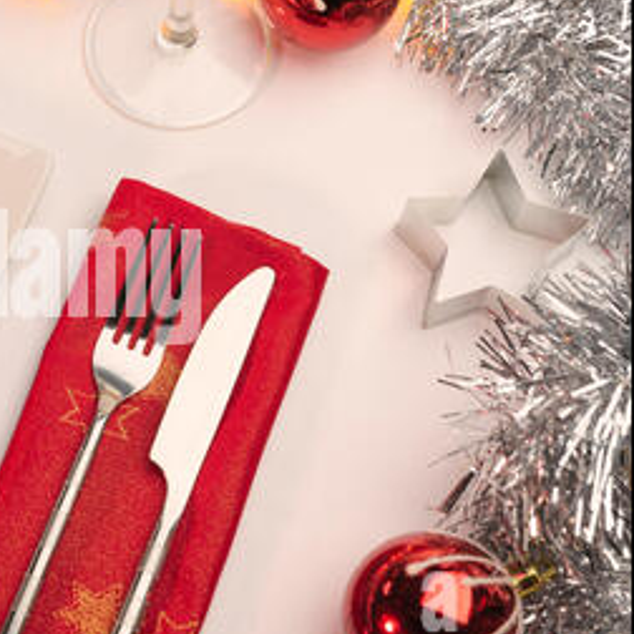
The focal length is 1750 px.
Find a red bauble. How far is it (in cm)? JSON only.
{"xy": [431, 602], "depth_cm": 57.4}
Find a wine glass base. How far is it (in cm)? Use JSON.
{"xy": [174, 66], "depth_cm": 68.8}
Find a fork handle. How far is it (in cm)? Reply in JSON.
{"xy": [49, 539], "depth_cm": 61.0}
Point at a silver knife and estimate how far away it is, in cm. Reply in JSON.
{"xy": [194, 428], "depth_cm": 61.6}
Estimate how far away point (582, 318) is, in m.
0.595
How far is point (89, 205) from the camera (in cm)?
66.6
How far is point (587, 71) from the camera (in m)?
0.625
